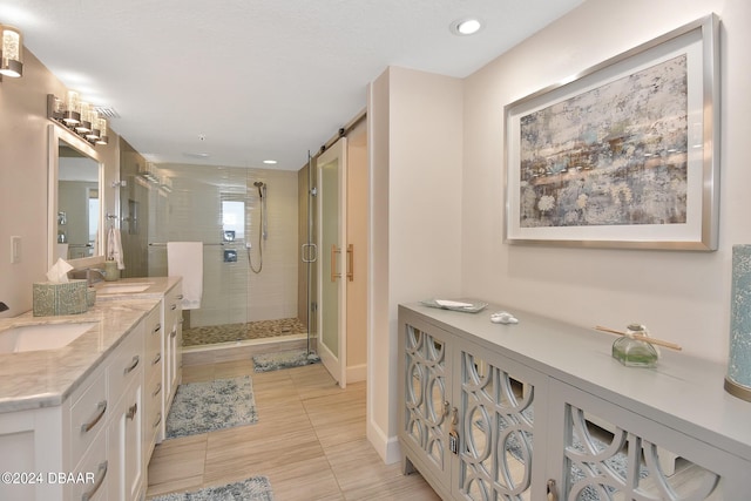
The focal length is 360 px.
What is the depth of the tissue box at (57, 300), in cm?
166.8
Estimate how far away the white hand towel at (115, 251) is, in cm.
296.9
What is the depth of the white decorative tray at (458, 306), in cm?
181.0
